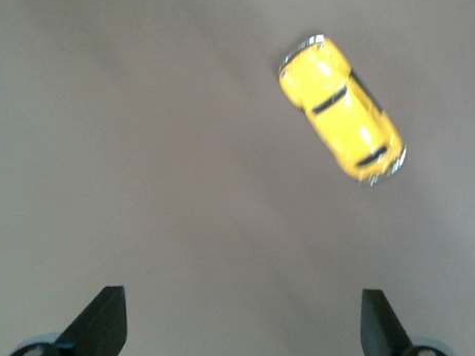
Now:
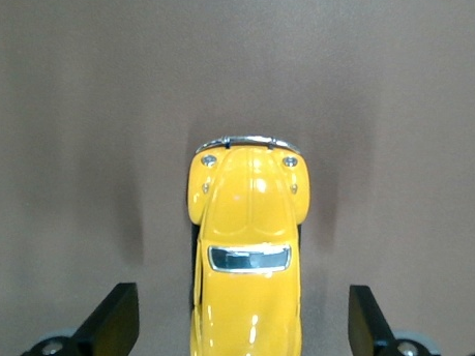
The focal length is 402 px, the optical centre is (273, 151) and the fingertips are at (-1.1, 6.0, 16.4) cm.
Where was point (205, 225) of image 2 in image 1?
[303, 101]
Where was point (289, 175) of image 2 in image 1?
[324, 52]
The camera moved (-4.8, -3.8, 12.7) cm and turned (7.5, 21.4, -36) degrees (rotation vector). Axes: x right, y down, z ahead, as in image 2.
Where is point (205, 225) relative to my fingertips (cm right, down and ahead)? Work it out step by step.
Match in image 1: (303, 101)
Lens distortion: small
Corrected for the turn = (303, 101) rotated by (-7.5, -21.4, 36) degrees = (168, 131)
Disparity in y = 131 - 225 = -94 px
Pixels from centre = 131 - 151 = -20 px
Depth = (focal length × move down - pixels from centre × move ahead) / disparity = (402 × (-3.8) - (-20) × 12.7) / (-94) = (-1527.6 - (-254)) / (-94) = -1273.6 / (-94) = 13.5 cm
Right of the camera = (x - centre x) × depth / focal length = (205 - 273) × 13.5 / 402 = -2.3 cm
Down from the camera = (y - centre y) × depth / focal length = (225 - 151) × 13.5 / 402 = 2.5 cm
From the fingertips = (right, down, depth) - fingertips = (-2.3, 2.5, 13.5) - (-1.1, 6.0, 16.4) = (-1.2, -3.5, -2.9) cm
Between the fingers? no
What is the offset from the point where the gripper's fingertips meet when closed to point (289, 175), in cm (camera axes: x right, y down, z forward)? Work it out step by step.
Match in image 1: (324, 52)
Lens distortion: small
Corrected for the turn = (324, 52) rotated by (-7.5, -21.4, 36) degrees = (214, 106)
Disparity in x = 214 - 289 = -75 px
Pixels from centre = 214 - 273 = -59 px
Depth = (focal length × move right - pixels from centre × move ahead) / disparity = (402 × (-4.8) - (-59) × 12.7) / (-75) = (-1929.6 - (-749.3)) / (-75) = -1180.3 / (-75) = 15.7 cm
Right of the camera = (x - centre x) × depth / focal length = (289 - 273) × 15.7 / 402 = 0.6 cm
Down from the camera = (y - centre y) × depth / focal length = (175 - 151) × 15.7 / 402 = 0.9 cm
From the fingertips = (right, down, depth) - fingertips = (0.6, 0.9, 15.7) - (-1.1, 6.0, 16.4) = (1.7, -5.1, -0.7) cm
Between the fingers? no
